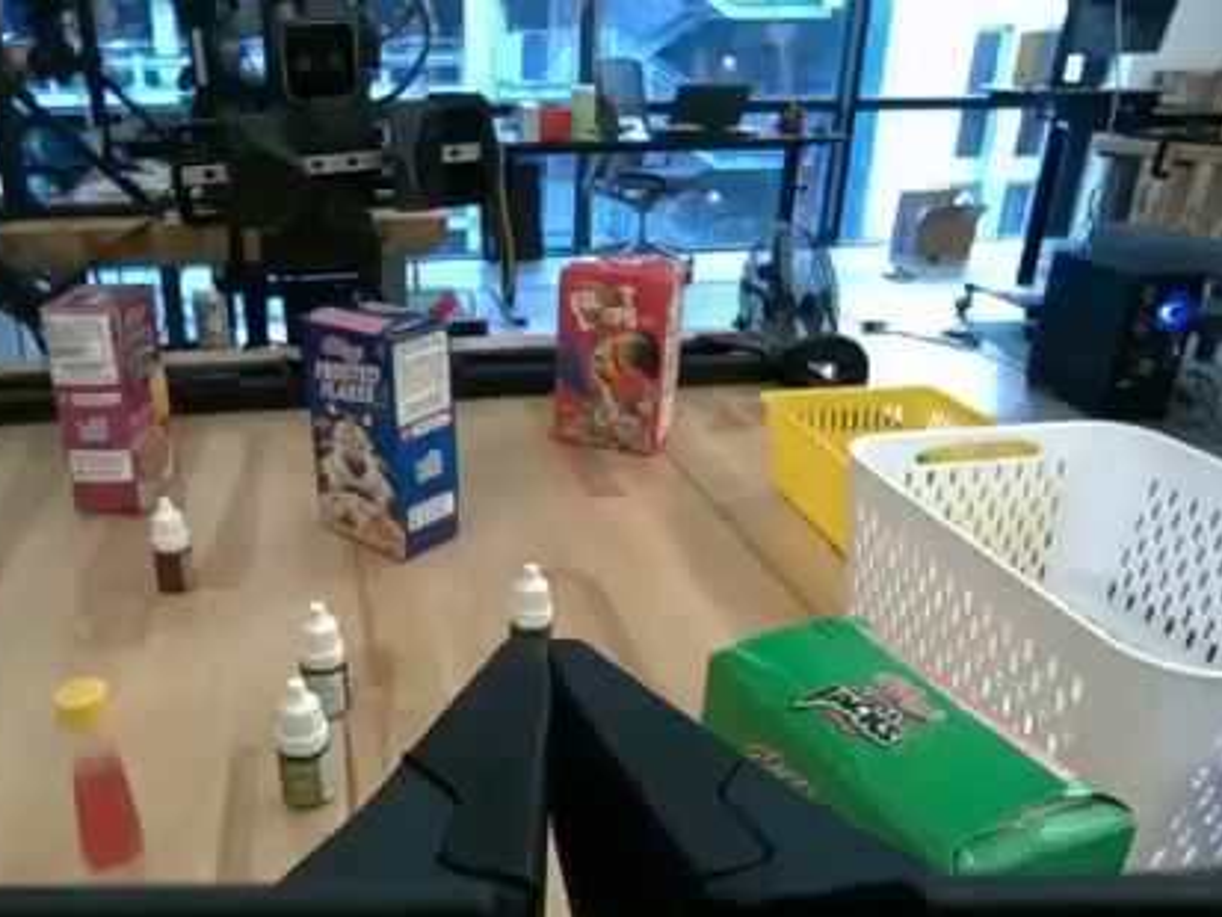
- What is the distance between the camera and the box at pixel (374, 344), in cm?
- Roughly 46.7 cm from the viewpoint.
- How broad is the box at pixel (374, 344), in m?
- About 0.078 m.
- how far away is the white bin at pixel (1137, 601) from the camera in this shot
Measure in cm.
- It's roughly 43.3 cm from the lens.
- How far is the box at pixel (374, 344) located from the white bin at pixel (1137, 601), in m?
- Roughly 0.372 m in a straight line.
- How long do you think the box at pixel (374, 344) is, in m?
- close to 0.128 m
